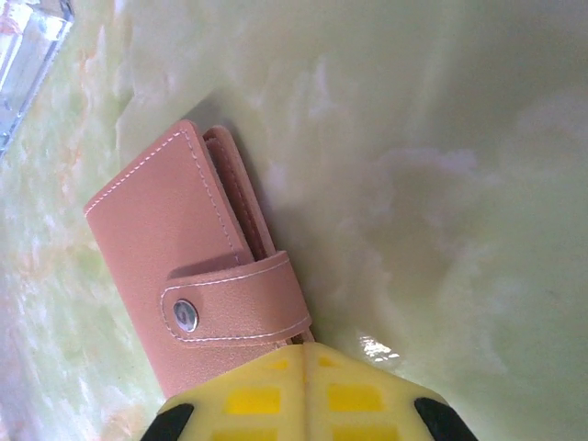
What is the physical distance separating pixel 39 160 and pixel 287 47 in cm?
16.3

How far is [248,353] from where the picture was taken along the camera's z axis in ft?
0.321

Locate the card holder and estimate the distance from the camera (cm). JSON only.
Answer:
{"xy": [175, 239], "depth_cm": 10.6}

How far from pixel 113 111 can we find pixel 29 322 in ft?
0.668

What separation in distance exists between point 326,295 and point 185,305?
4.1 cm

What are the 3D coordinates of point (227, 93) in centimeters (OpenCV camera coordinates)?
(-2.1, -3.8, 10.7)

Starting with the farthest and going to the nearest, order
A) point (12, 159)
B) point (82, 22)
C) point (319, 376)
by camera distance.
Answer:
point (12, 159) → point (82, 22) → point (319, 376)

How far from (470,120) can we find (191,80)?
0.084 m

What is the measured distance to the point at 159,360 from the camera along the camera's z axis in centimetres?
12.6

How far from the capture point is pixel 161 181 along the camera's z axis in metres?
0.105

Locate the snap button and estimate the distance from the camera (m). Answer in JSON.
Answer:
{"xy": [186, 315], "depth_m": 0.104}

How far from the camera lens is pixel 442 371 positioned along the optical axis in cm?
9.0

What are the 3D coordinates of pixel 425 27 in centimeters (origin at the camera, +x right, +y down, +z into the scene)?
(2.7, -4.1, 7.4)

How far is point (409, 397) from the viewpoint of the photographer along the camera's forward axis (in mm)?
63

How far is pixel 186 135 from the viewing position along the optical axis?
0.096 metres

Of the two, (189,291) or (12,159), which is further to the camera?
(12,159)

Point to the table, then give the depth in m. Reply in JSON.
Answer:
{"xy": [441, 184], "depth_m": 0.080}

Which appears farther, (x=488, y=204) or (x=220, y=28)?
(x=220, y=28)

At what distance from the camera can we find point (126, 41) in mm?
127

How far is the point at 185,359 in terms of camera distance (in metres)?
0.117
